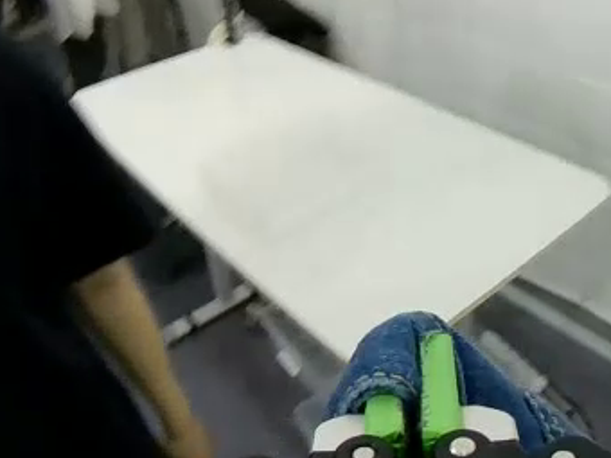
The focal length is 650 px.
Going by depth from the camera, is the spot at pixel [516, 187] the nearer one relative to the spot at pixel [326, 8]? (Y/N)
Y.

Going by depth from the camera, is the spot at pixel [331, 18] the nearer one relative to the spot at pixel [557, 78]? (Y/N)
N.

Going by depth from the camera, is the spot at pixel [457, 390] the nearer one relative to the spot at pixel [139, 378]? (Y/N)
Y.

Give me the range from the camera to the spot at pixel [532, 171]. [inches] Leave out the unit.
43.8

I'm wondering how far the spot at pixel [326, 8] is from the spot at pixel [331, 18]. [inches] Leave out the unit.
1.8

Calculate the distance from the spot at pixel [532, 171] to the spot at pixel [557, 78]. [inches] Leave out the unit.
24.8

What's the length of the vector from the spot at pixel [457, 390] to the spot at pixel [516, 187] in inches? Leave out the unit.
39.7

